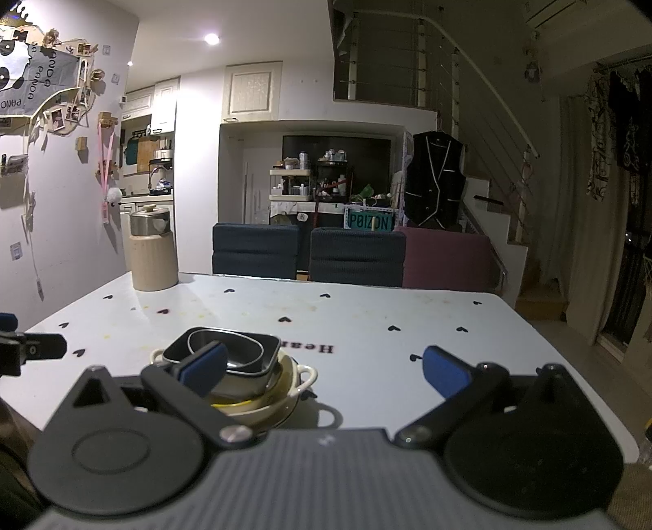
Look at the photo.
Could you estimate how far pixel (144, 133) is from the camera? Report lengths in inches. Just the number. 100.0
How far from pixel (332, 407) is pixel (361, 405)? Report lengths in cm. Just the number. 4.0
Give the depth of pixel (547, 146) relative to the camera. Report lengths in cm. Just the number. 200.6
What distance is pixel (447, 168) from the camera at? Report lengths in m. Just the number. 1.991
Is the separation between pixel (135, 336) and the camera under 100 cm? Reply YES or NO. YES
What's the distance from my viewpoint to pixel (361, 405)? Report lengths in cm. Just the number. 39.5
